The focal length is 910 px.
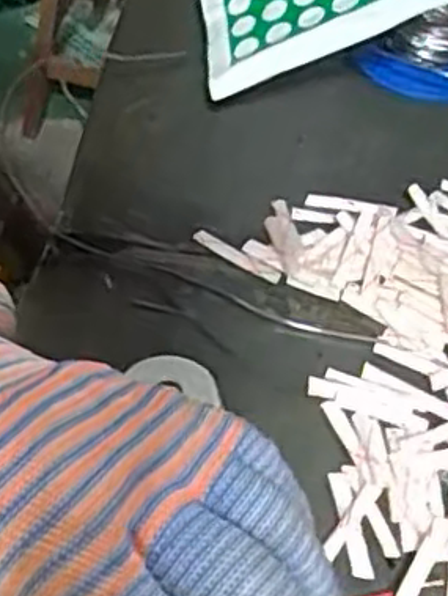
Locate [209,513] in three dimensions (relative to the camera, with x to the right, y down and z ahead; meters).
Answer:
(-0.003, 0.048, 0.197)

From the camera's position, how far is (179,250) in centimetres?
31.2

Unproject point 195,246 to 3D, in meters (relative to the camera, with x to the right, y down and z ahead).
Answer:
(-0.010, -0.017, 0.314)

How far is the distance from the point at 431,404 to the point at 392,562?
0.05 metres

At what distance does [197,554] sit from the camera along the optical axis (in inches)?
7.36

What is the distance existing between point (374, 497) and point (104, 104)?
0.18 meters

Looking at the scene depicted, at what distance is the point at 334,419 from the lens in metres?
0.27

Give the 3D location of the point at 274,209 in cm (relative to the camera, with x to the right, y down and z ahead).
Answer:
(1.8, -3.1, 32.5)

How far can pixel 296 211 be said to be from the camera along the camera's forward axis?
32.5 cm

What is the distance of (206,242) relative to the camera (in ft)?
1.03

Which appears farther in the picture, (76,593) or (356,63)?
(356,63)

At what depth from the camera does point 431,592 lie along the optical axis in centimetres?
23.8

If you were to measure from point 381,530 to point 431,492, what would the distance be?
19 millimetres

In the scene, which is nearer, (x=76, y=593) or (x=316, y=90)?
(x=76, y=593)

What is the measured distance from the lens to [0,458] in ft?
0.61

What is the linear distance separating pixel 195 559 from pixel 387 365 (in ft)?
0.39

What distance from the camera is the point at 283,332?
0.29 metres

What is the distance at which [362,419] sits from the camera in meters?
0.27

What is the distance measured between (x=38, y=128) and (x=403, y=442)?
4.161 feet

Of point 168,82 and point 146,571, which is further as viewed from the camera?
point 168,82

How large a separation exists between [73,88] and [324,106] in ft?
3.77
